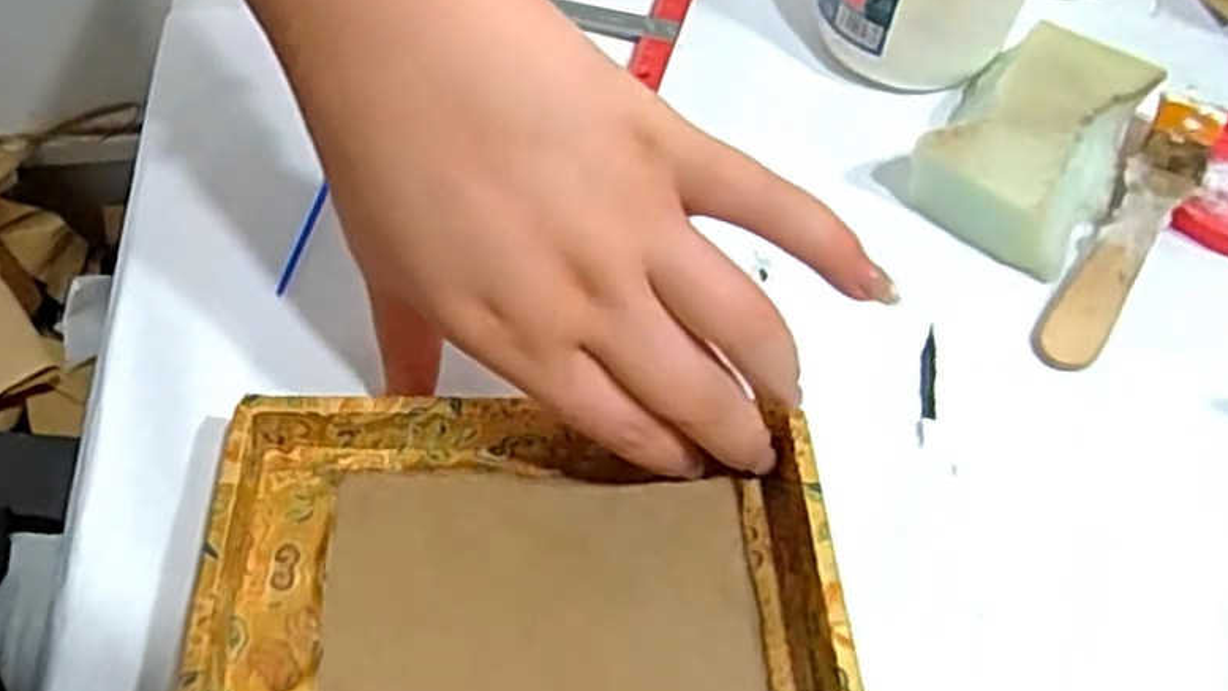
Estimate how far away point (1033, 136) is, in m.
0.38
